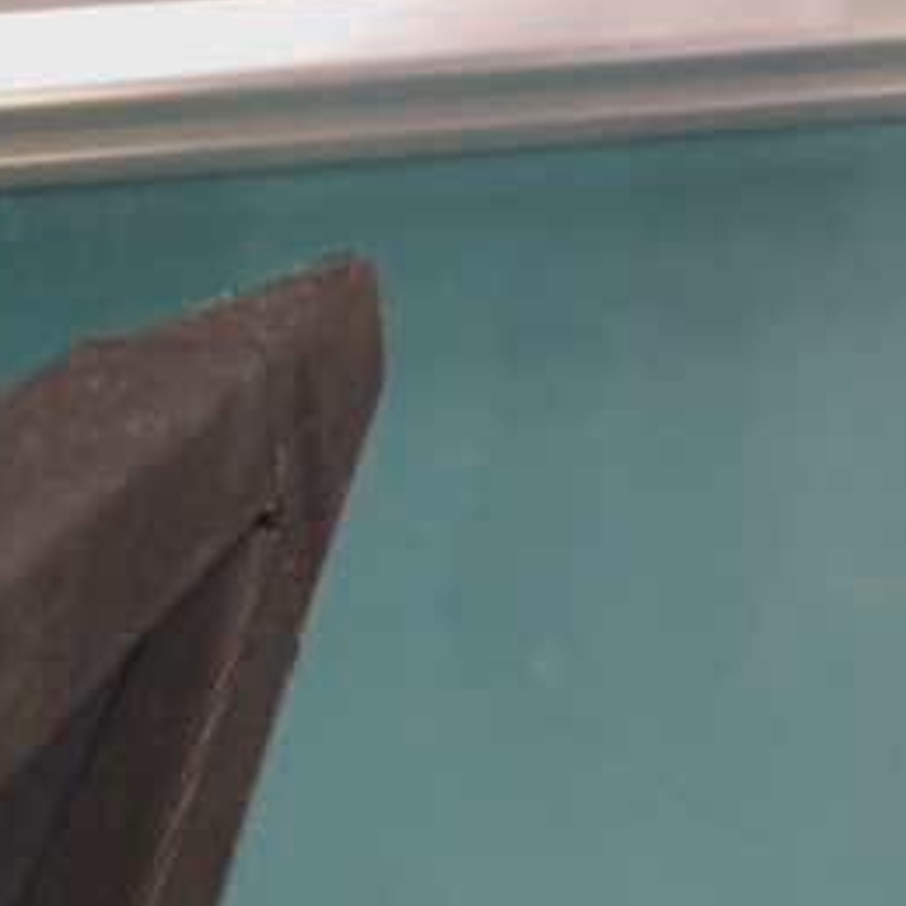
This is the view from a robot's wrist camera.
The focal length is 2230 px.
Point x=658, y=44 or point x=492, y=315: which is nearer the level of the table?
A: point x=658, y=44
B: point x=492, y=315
B
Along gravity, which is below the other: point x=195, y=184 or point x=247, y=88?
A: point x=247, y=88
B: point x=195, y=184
B
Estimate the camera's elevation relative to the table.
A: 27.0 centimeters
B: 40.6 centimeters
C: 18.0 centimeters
A
